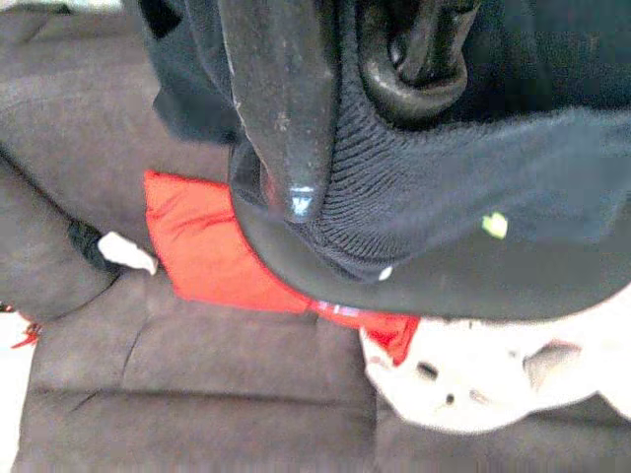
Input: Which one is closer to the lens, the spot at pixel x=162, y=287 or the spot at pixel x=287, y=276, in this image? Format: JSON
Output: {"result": "spot at pixel x=287, y=276"}
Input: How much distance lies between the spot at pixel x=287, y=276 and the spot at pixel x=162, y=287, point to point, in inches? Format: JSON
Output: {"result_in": 28.6}
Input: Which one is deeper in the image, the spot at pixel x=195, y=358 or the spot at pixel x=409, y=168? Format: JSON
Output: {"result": "spot at pixel x=195, y=358"}
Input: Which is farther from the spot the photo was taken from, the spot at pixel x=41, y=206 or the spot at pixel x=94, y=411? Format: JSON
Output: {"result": "spot at pixel x=94, y=411"}
